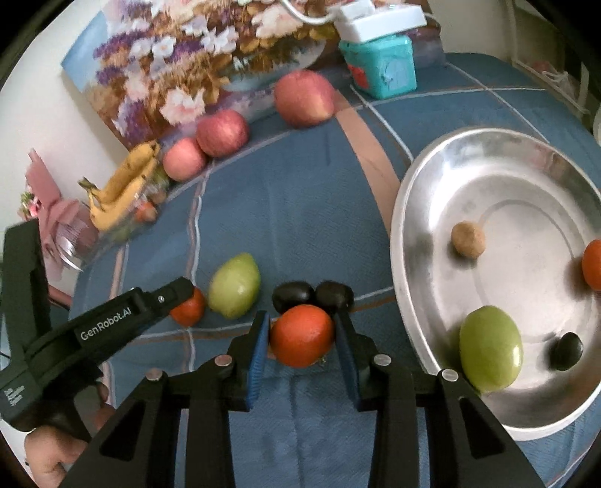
> Give the depth of the spot at pixel (332, 168) relative to the camera. [mm]
205
> If you measured from the camera, how much farther would the spot at pixel (331, 214) be than the spot at pixel (292, 420)? [mm]
55
> what is distance of the spot at pixel (167, 178) to the camera
[mm]
326
> What's the distance from my viewpoint to the spot at pixel (154, 146)? [mm]
273
> How much farther into the scene does the spot at pixel (267, 423) lie than the spot at pixel (425, 344)? [mm]
39
> Distance of the spot at pixel (167, 178) relative to the spot at pixel (292, 420)? [mm]
382
